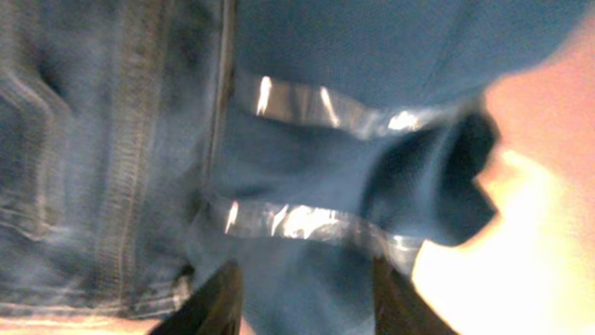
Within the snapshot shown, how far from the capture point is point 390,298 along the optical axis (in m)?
0.07

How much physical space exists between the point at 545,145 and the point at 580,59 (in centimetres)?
5.8

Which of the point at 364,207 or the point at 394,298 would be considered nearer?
the point at 394,298

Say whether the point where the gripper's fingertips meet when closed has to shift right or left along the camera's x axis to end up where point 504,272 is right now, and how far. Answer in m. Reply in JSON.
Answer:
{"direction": "right", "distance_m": 0.166}

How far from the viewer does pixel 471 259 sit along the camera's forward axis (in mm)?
232

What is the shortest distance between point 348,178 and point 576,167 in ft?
0.64

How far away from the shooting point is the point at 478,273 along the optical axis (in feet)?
0.78

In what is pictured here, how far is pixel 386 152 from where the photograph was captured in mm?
135

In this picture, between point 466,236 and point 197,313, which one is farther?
point 466,236

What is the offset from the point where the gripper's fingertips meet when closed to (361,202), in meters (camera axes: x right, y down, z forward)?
(0.032, -0.017, 0.051)

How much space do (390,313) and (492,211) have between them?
0.09m

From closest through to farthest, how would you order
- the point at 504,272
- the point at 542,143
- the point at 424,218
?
the point at 424,218
the point at 542,143
the point at 504,272

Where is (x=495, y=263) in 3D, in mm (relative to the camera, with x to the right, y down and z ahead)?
(157, 76, 235)

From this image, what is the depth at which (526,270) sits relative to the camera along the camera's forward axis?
0.776 feet

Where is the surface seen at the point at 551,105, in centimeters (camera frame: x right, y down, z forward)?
(17.5, -4.1, 20.3)

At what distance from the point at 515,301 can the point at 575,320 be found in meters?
0.05

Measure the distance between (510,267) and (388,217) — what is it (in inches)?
6.65

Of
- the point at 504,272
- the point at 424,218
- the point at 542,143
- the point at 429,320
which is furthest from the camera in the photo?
the point at 504,272

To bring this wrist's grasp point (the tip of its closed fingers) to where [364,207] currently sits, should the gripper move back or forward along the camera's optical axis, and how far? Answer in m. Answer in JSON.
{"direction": "forward", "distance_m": 0.052}

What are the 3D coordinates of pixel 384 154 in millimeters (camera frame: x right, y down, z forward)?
(40, -5, 135)

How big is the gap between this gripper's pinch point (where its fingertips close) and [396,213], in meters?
0.06

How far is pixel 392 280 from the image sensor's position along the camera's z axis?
7.6cm

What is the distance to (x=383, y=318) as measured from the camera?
8.1cm

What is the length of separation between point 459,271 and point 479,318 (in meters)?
0.05

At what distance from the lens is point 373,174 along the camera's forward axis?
0.14m

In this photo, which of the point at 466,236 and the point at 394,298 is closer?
the point at 394,298

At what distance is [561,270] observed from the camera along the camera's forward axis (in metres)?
0.24
